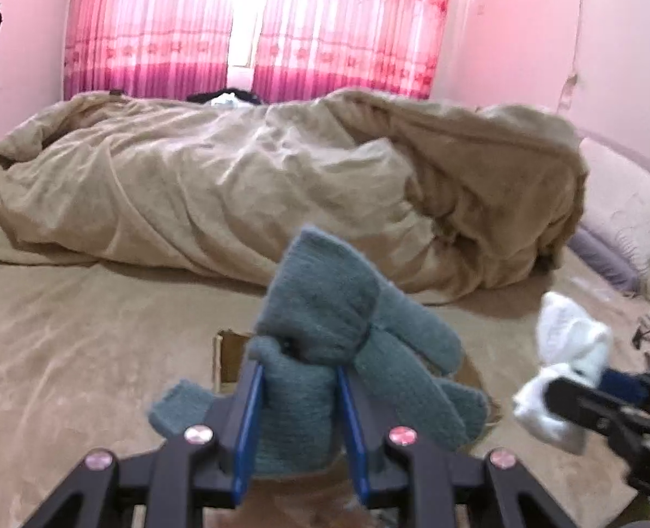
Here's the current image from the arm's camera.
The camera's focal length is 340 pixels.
> How far would I have to move to get from the bed seen at (28, 375) to the rumpled tan duvet seen at (273, 184) in a straight line?
39.5 centimeters
> Need to know if the bed seen at (28, 375) is further from the camera than pixel (201, 164).
no
> Less than 35 centimeters from the camera: is that where the rumpled tan duvet seen at (273, 184) is?
no
> distance from pixel (121, 479) to pixel (201, 164)?
45.4 centimeters
> Work out which of pixel (85, 273) and pixel (22, 368) is closer to the camera.
pixel (22, 368)
> Pixel (304, 115) vs pixel (494, 128): how much deeper into the scene is the first?
22.8 centimeters
